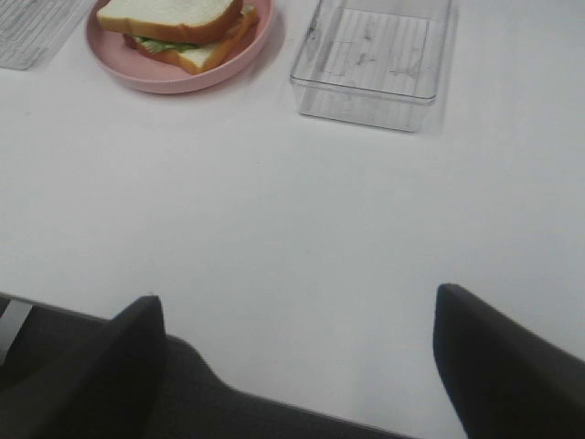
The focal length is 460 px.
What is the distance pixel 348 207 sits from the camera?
15.81 inches

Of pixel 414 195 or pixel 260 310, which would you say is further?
pixel 414 195

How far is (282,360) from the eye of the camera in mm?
336

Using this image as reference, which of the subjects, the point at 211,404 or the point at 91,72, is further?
the point at 91,72

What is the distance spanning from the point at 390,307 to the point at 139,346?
279mm

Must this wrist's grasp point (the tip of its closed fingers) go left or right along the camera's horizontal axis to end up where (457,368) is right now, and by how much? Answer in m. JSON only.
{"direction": "right", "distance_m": 0.038}

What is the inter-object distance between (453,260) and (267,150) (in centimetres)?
19.4

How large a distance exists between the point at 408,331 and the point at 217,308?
0.147 metres

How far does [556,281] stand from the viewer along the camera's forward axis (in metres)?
0.359

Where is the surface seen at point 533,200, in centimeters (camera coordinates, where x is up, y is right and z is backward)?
(0.1, 20.7, -39.7)

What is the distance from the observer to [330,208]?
1.318 ft

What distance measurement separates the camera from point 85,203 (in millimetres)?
415

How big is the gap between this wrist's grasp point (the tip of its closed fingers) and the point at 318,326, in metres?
0.237

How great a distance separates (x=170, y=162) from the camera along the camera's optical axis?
0.435 meters

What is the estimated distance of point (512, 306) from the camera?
350 millimetres

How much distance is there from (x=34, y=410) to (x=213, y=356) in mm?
283

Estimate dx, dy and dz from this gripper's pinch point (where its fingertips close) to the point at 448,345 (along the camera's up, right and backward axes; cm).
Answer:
(-0.3, 3.7, 0.9)

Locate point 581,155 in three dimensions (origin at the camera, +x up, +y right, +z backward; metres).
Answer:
(0.042, 0.263, -0.420)

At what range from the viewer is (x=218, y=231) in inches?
15.52

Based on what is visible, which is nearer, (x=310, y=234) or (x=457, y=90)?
(x=310, y=234)

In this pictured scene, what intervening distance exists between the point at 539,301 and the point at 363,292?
133 millimetres

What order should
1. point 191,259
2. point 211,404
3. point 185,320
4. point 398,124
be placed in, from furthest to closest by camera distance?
point 398,124
point 191,259
point 185,320
point 211,404

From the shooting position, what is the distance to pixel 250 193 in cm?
41.3

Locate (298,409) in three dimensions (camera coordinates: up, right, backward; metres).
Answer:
(-0.145, 0.004, -0.322)

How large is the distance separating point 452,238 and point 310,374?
0.161 metres

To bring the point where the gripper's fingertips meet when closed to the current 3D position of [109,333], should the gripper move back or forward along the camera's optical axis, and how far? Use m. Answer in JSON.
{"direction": "back", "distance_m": 0.025}

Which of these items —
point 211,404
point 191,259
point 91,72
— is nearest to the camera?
point 211,404
